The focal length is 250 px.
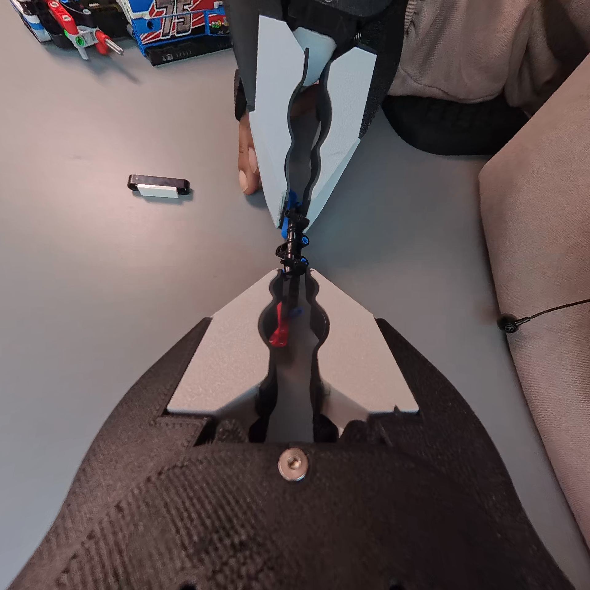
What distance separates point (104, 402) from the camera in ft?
0.422

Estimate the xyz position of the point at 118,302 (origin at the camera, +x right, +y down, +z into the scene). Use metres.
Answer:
(-0.105, 0.004, 0.147)

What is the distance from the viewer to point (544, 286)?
18.1cm

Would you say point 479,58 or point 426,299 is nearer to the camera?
point 426,299

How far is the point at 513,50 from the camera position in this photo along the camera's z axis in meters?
0.233

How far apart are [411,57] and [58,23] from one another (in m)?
0.288

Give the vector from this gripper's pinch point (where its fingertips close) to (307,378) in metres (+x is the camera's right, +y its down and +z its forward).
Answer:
(0.008, 0.067, 0.002)

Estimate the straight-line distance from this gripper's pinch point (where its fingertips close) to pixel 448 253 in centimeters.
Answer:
14.8

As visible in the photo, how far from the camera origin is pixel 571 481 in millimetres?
155

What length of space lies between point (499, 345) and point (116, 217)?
0.294m

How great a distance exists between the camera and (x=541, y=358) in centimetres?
17.4

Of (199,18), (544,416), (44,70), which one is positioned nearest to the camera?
(544,416)

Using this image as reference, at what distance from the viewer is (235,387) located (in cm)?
7.0

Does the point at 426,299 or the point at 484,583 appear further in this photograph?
the point at 426,299

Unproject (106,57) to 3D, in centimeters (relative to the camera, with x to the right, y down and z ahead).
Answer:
(-16.0, -20.1, 21.0)

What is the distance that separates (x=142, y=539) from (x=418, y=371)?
7.3 centimetres

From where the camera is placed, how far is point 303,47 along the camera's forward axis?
0.145 metres

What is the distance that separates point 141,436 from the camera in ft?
0.191

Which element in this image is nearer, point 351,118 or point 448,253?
point 351,118

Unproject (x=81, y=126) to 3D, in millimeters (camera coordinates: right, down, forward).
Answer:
(-157, -124, 182)

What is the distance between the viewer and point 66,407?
12.5cm

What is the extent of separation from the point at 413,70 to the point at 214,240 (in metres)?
0.248

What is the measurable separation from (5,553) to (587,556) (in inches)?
12.18

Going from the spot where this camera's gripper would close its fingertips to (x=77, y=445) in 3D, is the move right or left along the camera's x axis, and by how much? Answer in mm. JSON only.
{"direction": "left", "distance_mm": 106}

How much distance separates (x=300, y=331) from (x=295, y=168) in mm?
140

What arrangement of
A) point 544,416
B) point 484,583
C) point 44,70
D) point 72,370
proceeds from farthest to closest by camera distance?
point 44,70, point 544,416, point 72,370, point 484,583

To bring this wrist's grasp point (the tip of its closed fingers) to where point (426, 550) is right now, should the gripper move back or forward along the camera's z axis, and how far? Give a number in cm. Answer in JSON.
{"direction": "back", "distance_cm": 11.3}
